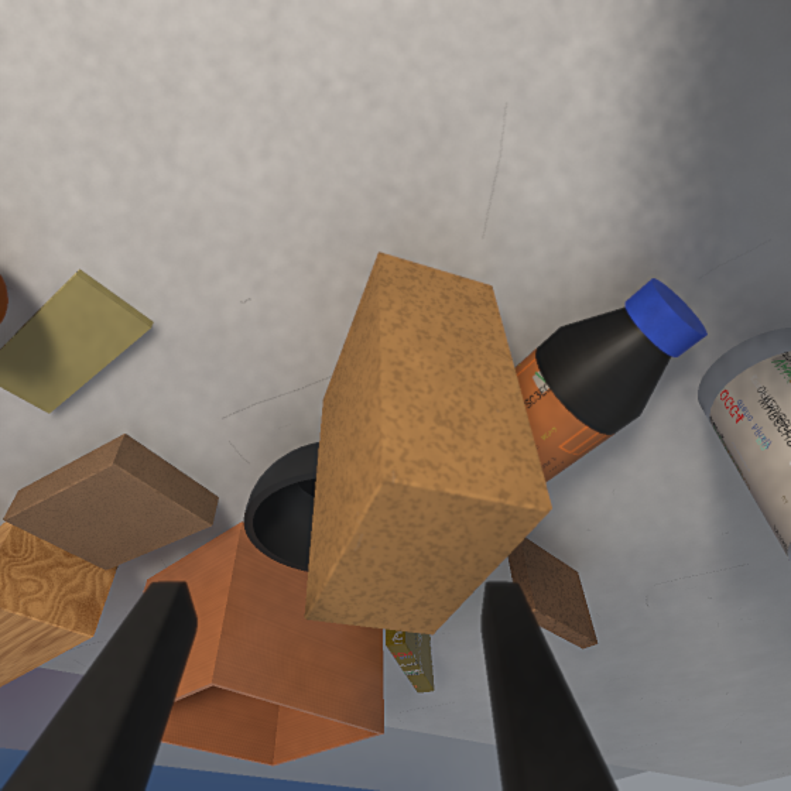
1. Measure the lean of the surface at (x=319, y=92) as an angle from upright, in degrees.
90
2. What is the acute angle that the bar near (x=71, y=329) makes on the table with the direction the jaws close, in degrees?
38
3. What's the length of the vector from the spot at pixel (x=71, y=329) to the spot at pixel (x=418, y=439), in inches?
7
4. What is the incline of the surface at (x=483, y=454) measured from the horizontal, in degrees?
90
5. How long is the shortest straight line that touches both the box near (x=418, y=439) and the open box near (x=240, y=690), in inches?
5
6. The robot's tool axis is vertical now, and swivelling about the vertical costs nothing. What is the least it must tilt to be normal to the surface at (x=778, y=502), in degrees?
90
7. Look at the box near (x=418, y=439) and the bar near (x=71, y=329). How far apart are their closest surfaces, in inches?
3
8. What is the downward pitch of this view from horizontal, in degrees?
45
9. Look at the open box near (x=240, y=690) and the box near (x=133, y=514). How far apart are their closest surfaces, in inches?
1
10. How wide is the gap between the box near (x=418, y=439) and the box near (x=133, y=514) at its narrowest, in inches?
4
